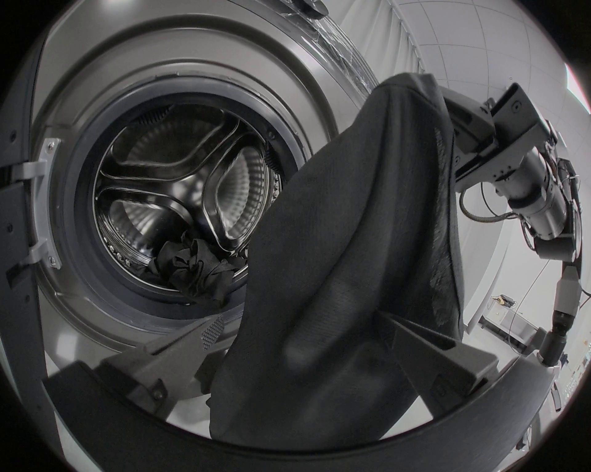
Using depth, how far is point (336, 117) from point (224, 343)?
Approximately 41.9 cm.
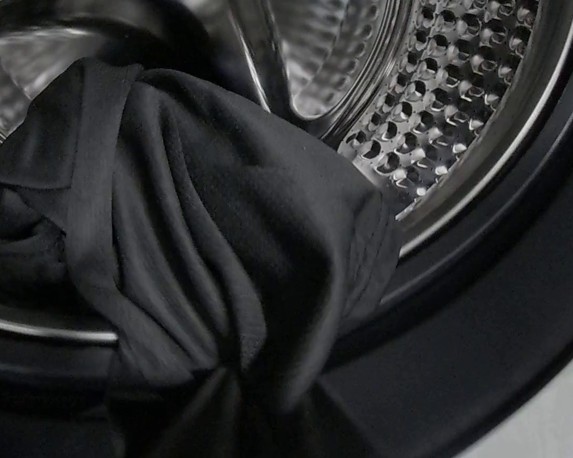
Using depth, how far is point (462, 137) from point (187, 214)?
Approximately 23.9 cm.
